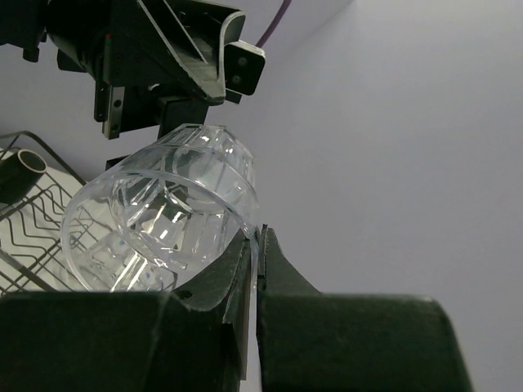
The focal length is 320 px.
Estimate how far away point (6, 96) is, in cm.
62.0
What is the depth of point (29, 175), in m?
0.54
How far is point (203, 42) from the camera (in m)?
0.21
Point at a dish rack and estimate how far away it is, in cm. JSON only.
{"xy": [33, 265], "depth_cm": 53.7}
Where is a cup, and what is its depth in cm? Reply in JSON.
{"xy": [158, 216], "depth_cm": 16.7}
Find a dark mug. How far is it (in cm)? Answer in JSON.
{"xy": [24, 167], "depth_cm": 53.1}
